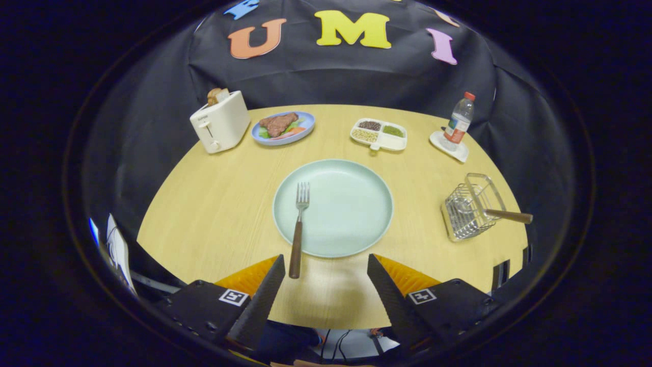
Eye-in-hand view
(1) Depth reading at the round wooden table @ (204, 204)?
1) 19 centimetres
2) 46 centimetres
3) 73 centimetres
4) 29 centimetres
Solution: 4
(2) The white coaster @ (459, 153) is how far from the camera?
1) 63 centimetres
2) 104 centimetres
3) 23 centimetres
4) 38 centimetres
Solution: 4
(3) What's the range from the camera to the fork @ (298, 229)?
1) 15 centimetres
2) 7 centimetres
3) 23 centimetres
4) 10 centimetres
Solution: 3
